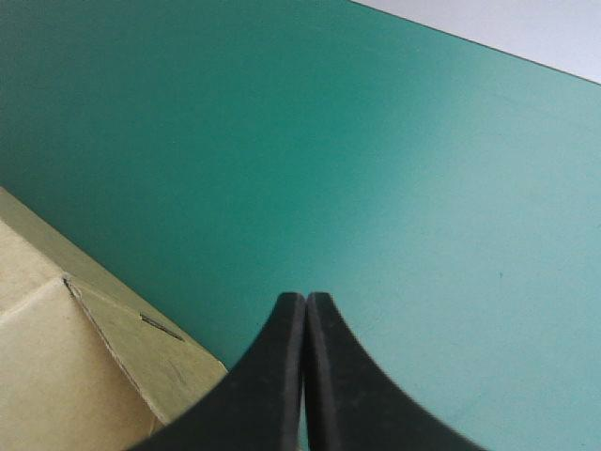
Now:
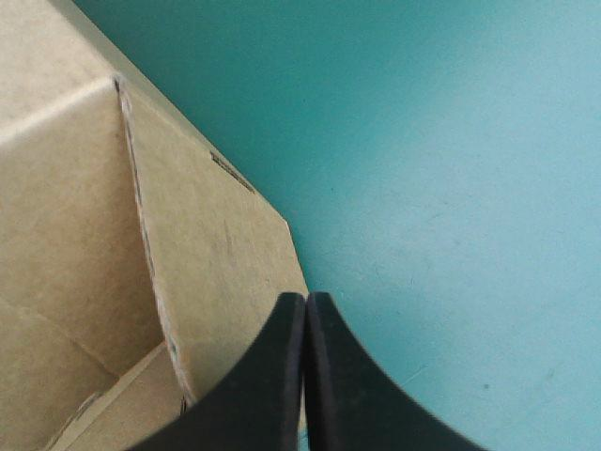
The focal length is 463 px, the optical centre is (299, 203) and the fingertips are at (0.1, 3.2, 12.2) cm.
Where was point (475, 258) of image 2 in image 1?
[395, 371]
